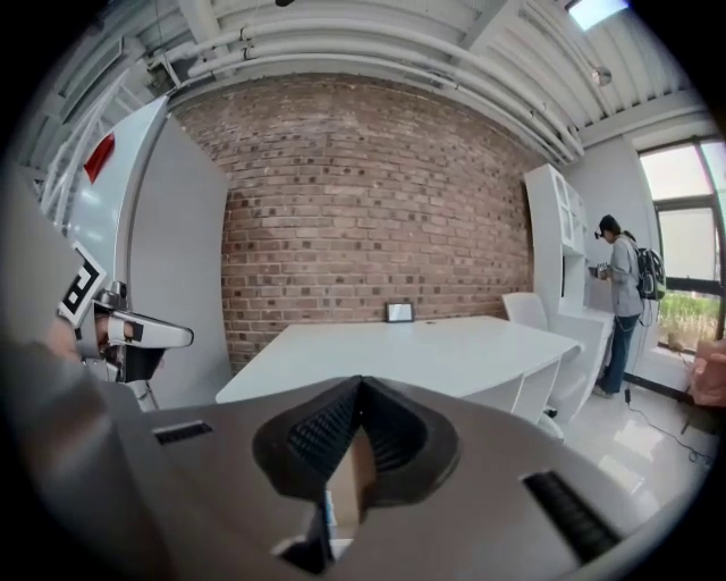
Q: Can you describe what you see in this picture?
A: A fisheye view over a dark gripper shows a room with a white desk against a brick wall, another gripper-like device on the left, and a person with a backpack standing near a window on the right.
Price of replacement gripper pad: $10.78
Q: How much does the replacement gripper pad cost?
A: The replacement gripper pad costs $10.78.
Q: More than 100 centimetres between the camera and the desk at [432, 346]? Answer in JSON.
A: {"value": false}
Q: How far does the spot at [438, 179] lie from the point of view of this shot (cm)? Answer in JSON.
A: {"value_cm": 91}
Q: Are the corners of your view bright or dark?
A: The corners are dark, because the image is a round fisheye view with black around it.
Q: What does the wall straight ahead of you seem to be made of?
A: Reddish-brown brick
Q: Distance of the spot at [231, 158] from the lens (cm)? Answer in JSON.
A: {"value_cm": 69}
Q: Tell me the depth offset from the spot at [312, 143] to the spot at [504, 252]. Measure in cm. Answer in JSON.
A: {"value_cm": 29}
